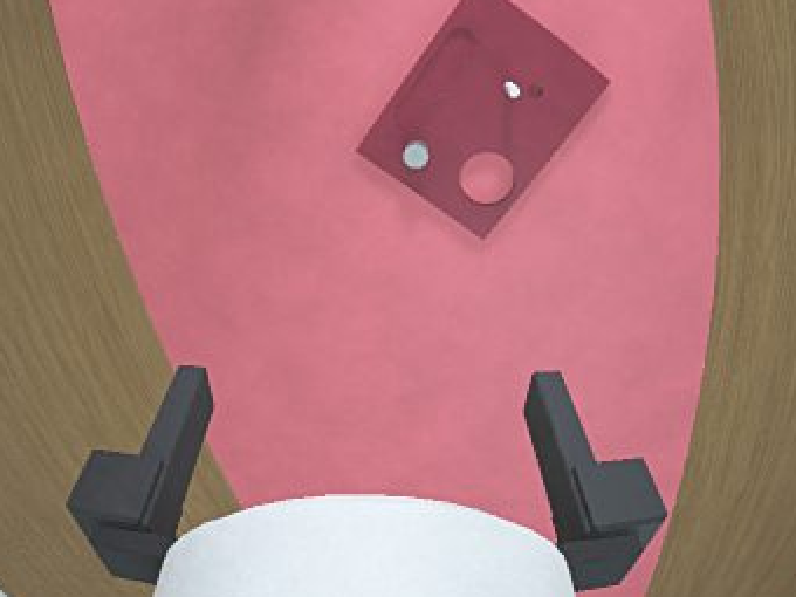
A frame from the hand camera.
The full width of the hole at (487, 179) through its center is 5.0 cm.
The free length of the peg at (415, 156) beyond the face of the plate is 1.7 cm.
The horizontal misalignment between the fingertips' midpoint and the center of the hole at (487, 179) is 6.2 cm.
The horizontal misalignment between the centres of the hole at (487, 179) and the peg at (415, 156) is 6.8 cm.
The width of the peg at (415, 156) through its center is 2.1 cm.
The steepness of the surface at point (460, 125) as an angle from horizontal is 0°.
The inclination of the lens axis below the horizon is 60°.
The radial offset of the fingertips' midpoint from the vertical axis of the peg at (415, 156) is 1.4 cm.
